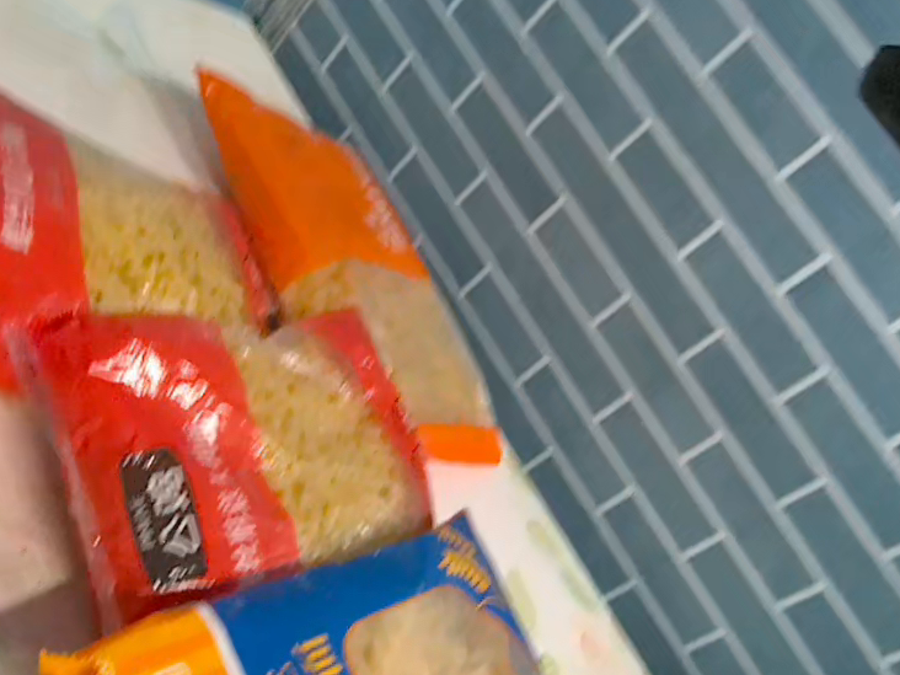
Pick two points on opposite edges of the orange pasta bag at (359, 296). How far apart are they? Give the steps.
Physical size ≈ 26.6 cm
Endpoints: (247, 92), (449, 461)
Apparent size = √((449 − 247)² + (461 − 92)²) = 421 px
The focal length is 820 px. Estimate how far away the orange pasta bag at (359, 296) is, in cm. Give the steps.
Distance = focal length × physical size / apparent size = 820 × 26.6 / 421 = 51.8 cm
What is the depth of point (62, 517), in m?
0.34
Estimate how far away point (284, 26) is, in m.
0.79
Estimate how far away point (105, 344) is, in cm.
33.1
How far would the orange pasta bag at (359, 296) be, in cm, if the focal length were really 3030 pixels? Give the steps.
Distance = focal length × physical size / apparent size = 3030 × 26.6 / 421 = 191.4 cm
